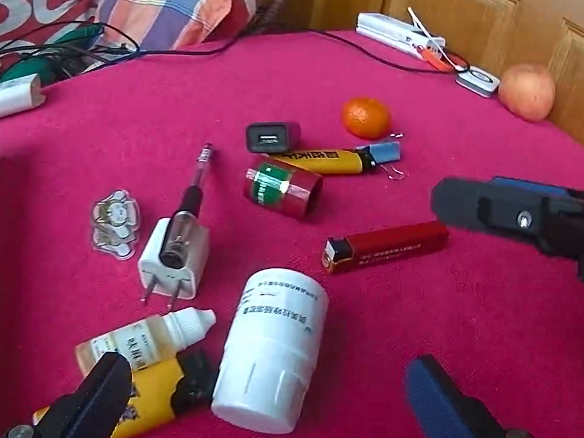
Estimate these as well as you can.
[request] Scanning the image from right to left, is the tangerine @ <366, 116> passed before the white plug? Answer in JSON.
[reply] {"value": "yes"}
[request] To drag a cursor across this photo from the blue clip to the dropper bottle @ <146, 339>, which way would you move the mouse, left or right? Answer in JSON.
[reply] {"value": "left"}
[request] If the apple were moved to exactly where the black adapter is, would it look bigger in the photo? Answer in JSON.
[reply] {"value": "yes"}
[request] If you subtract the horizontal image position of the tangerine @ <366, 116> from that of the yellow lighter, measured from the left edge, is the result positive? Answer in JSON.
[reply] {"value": "no"}
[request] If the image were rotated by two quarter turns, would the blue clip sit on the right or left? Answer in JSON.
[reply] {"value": "left"}
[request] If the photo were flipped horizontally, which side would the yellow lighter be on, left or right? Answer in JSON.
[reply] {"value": "right"}
